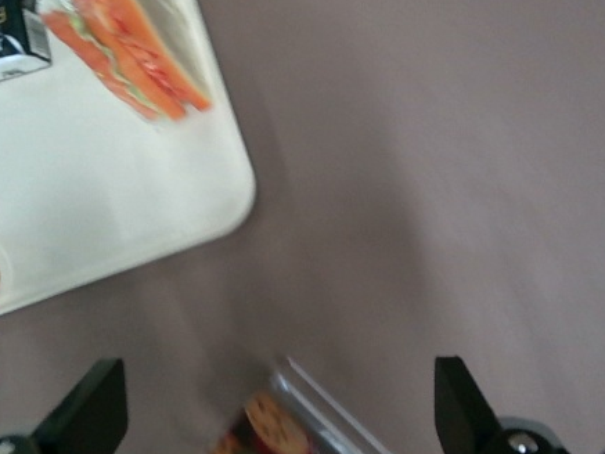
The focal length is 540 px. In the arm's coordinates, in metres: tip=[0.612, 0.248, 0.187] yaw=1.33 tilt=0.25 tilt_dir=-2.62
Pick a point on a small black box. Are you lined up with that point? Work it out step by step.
Small black box: at (3, 40)
Spot straight below the gripper: (358, 277)
Error right in the image: about -0.234 m
Error up in the image: about 0.163 m
Image right, in the arm's axes = (cos(yaw), sin(yaw)) = (cos(1.33), sin(1.33)) = (0.238, 0.971)
Image up, in the arm's axes = (-sin(yaw), cos(yaw)) = (-0.971, 0.238)
Move = error right * image right + error up * image up = -0.234 * (0.238, 0.971) + 0.163 * (-0.971, 0.238) = (-0.214, -0.188) m
Goal = tip + move = (0.612, 0.248) + (-0.214, -0.188) = (0.398, 0.060) m
Distance to move = sqrt((-0.214)^2 + (-0.188)^2) = 0.285 m
Lined up (within 0.02 m)? 0.285 >= 0.02, so no
